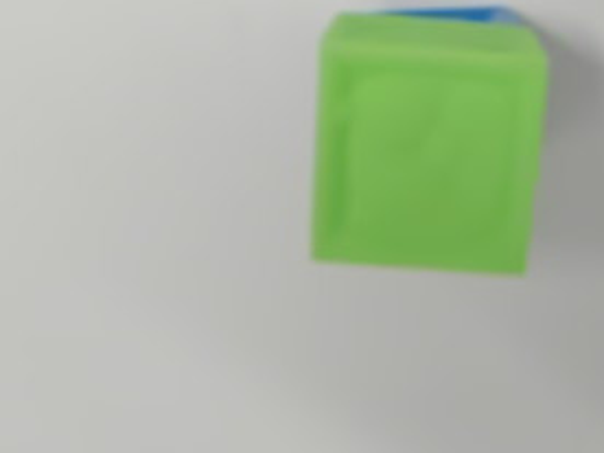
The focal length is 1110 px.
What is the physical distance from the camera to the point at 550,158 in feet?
1.20

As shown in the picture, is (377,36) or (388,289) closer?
(377,36)

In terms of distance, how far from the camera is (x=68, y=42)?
375mm

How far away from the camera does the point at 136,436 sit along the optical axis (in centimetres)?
41.4

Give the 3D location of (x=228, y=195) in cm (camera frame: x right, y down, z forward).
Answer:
(-2.5, -1.0, 38.4)

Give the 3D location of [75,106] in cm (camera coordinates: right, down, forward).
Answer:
(-7.4, -4.0, 38.1)

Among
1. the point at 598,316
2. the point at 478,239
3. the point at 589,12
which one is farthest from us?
the point at 598,316

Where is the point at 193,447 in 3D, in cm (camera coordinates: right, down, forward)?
(-3.9, 8.0, 41.2)

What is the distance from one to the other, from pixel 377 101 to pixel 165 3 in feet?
0.43

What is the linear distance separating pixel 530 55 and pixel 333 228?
0.06 m

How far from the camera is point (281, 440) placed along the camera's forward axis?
0.41m

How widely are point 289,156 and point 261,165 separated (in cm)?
1.0

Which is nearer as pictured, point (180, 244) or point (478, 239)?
point (478, 239)

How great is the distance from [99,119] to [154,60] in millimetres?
28

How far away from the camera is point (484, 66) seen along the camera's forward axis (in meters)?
0.26

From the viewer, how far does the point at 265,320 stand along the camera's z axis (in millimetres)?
395

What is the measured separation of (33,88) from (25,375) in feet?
0.34

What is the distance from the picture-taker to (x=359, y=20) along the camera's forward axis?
0.30 m

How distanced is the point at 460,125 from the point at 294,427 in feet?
0.58

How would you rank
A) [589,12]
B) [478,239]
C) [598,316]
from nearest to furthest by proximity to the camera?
[478,239] < [589,12] < [598,316]

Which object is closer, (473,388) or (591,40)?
(591,40)

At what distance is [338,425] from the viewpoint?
15.90 inches

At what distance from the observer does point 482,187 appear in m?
0.27
